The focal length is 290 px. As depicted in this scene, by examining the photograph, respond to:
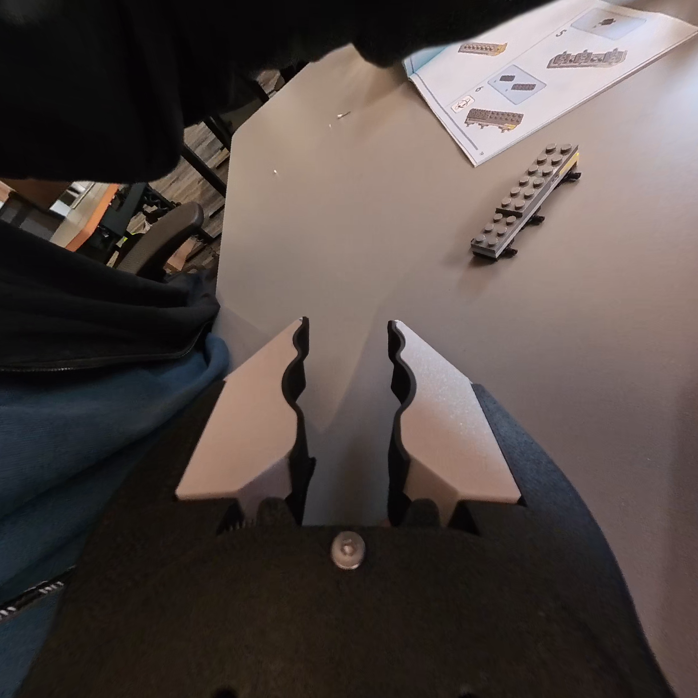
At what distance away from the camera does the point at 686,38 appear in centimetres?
17.0

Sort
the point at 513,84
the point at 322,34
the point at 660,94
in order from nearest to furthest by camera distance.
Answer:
the point at 322,34 < the point at 660,94 < the point at 513,84

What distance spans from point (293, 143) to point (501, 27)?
261mm

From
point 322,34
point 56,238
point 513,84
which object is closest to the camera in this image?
point 322,34

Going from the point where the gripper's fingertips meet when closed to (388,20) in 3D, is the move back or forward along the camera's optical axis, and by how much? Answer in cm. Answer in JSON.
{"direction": "back", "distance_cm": 6.2}

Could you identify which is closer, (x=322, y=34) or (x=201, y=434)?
(x=201, y=434)

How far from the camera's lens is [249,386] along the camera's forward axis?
9.1 cm

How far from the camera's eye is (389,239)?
226mm

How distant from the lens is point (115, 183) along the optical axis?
129mm

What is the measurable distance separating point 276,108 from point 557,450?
2.152ft

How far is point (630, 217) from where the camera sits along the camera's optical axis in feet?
0.474

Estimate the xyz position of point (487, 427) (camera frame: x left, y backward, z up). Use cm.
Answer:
(-3.8, -7.9, -2.1)

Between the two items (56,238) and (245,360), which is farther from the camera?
(56,238)

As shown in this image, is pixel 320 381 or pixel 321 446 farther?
pixel 320 381

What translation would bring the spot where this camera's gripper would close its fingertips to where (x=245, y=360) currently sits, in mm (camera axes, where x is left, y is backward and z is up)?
(89, -102, -24)

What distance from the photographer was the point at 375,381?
7.02 inches

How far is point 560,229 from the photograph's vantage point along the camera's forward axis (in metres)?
0.160

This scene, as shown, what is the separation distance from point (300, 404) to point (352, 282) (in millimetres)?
100

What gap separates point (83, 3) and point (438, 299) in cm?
17.9

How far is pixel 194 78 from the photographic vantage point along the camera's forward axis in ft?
0.376

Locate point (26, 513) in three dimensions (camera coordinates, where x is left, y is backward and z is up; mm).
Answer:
(163, -148, -83)

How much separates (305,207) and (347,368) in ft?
0.688

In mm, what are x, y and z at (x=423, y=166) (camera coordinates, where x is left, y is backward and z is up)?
(-62, -244, 152)

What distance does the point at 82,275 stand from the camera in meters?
0.248

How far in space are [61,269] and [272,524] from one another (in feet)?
0.976

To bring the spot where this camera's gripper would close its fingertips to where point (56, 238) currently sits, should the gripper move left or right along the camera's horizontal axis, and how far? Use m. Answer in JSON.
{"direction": "left", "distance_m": 1.616}

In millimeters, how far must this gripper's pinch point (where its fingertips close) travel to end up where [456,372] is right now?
69
